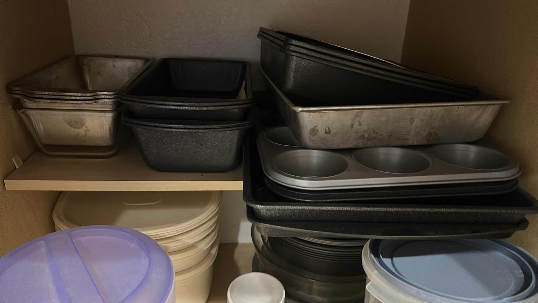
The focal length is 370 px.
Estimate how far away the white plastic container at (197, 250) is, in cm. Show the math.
Endpoints: (172, 263), (218, 236)
Actual size ≈ 11.6 cm
Size in pixels = √((218 − 172)² + (263 − 236)²) = 53 px
Depth = focal length × actual size / size in pixels = 370 × 11.6 / 53 = 81.0 cm
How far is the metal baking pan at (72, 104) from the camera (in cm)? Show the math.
Endpoints: (18, 101), (117, 104)
Actual size ≈ 18.6 cm
Size in pixels = √((117 − 18)² + (104 − 101)²) = 99 px
Depth = focal length × actual size / size in pixels = 370 × 18.6 / 99 = 69.5 cm
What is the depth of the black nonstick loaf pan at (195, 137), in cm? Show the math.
Endpoints: (122, 116), (251, 126)
Actual size ≈ 24.2 cm
Size in pixels = √((251 − 122)² + (126 − 116)²) = 129 px
Depth = focal length × actual size / size in pixels = 370 × 24.2 / 129 = 69.4 cm
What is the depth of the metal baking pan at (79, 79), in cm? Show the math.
Endpoints: (7, 90), (151, 59)
Actual size ≈ 37.8 cm
Size in pixels = √((151 − 7)² + (90 − 59)²) = 147 px
Depth = focal length × actual size / size in pixels = 370 × 37.8 / 147 = 95.1 cm
